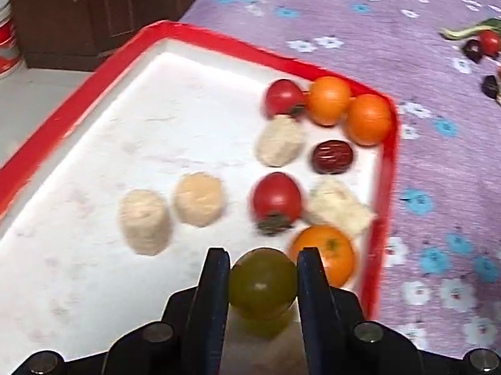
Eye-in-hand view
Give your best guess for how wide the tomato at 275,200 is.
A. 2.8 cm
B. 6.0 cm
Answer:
A.
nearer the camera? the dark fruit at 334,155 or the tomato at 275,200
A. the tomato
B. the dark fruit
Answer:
A.
